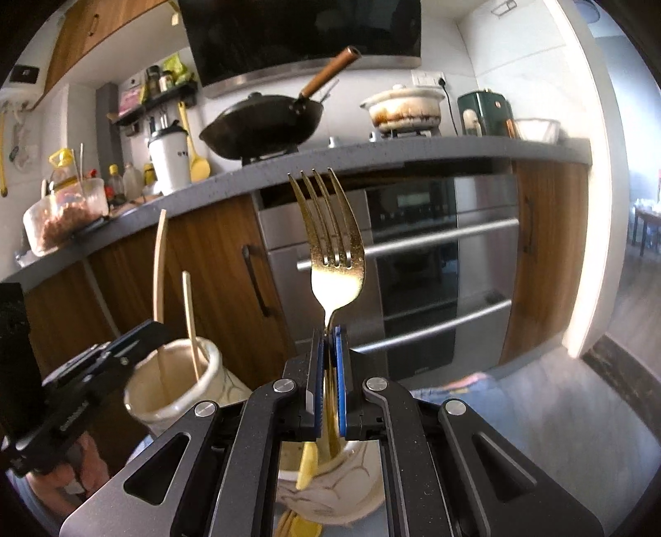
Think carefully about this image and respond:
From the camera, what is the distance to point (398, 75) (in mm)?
822

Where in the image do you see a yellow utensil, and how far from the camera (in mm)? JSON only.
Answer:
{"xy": [308, 467], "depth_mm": 85}

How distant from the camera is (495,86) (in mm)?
737

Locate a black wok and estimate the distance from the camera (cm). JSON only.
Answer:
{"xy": [265, 124], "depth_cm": 52.2}

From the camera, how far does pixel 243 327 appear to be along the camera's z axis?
20.22 inches

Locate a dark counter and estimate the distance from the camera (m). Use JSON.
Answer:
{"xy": [413, 153], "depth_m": 0.404}

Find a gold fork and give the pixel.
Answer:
(333,252)

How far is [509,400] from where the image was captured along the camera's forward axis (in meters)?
0.207

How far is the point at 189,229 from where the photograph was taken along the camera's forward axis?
429 mm

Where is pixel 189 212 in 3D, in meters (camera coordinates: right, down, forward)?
(-0.266, -0.115, 0.417)

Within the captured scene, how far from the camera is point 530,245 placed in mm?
525

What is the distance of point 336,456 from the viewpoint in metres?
0.107

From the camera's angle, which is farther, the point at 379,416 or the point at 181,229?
the point at 181,229

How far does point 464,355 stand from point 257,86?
3.940ft

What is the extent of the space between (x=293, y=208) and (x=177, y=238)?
0.241 metres

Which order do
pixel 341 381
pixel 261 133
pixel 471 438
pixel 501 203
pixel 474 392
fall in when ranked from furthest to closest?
pixel 261 133 → pixel 501 203 → pixel 474 392 → pixel 341 381 → pixel 471 438

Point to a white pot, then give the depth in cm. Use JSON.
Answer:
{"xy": [405, 108], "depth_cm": 57.9}

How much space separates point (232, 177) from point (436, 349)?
1.980ft

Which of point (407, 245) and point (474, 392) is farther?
point (407, 245)

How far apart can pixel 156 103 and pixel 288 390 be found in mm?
1165

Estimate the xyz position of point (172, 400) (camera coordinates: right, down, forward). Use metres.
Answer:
(-0.126, 0.101, 0.156)

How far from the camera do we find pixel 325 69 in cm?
38.1
